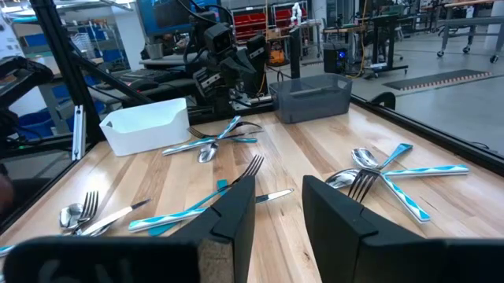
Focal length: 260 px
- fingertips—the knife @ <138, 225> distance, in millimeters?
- 285 mm from the fingertips.
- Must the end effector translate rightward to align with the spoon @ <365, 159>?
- Yes.
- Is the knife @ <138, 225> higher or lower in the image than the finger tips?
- In the image, the knife @ <138, 225> appears lower than the finger tips.
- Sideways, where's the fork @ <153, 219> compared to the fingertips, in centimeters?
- That's 14.6 cm left.
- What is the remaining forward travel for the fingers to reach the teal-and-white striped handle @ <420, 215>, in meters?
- 0.148 m along the approach axis.
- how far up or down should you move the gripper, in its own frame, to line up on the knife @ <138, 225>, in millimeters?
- Shift 160 mm down.
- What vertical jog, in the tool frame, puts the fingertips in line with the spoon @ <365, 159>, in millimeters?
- It's 116 mm down in the gripper's frame.
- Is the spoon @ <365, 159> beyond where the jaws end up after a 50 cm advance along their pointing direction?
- No.
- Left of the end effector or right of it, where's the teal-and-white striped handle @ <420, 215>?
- Easy: right.
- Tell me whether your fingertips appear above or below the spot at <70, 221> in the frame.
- In the frame, the fingertips are above the spot at <70, 221>.
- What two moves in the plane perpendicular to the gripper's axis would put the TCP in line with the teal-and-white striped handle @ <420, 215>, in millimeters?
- You'd move 178 mm right and 127 mm down.
